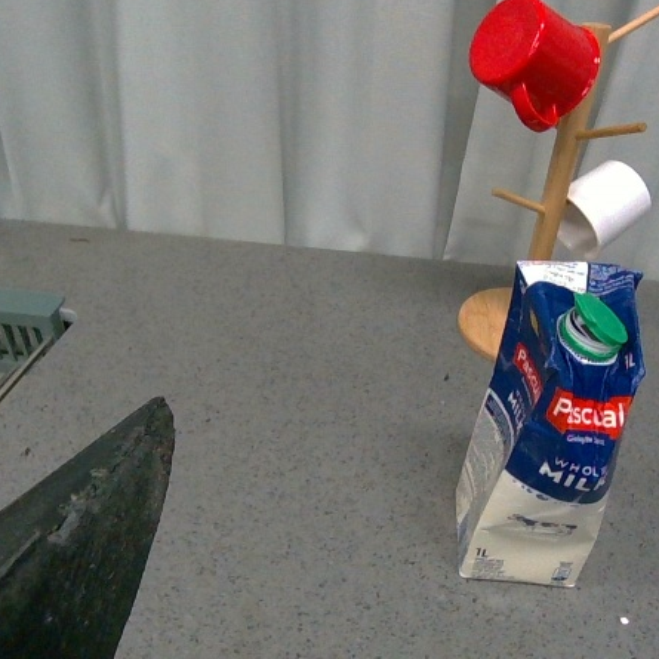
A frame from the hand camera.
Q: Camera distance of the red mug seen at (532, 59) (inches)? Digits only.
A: 15.6
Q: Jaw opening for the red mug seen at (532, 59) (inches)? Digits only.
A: 3.6
